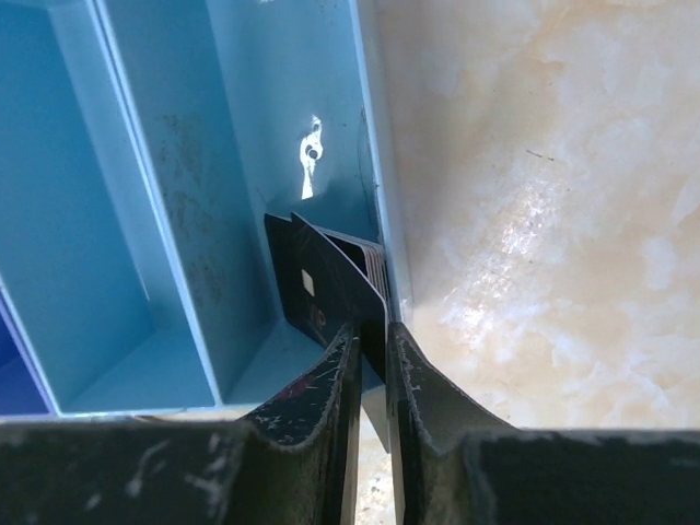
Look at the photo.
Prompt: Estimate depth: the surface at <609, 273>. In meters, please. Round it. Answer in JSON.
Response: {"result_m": 0.21}

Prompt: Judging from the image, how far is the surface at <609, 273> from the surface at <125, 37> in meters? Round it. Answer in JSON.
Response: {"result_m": 0.21}

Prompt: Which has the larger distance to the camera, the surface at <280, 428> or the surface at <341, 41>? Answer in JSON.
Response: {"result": "surface at <341, 41>"}

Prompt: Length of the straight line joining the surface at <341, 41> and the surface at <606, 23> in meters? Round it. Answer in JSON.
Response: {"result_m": 0.11}

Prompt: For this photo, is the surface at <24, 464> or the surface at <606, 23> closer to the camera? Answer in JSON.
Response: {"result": "surface at <24, 464>"}

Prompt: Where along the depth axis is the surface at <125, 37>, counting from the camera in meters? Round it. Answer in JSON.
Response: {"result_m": 0.15}

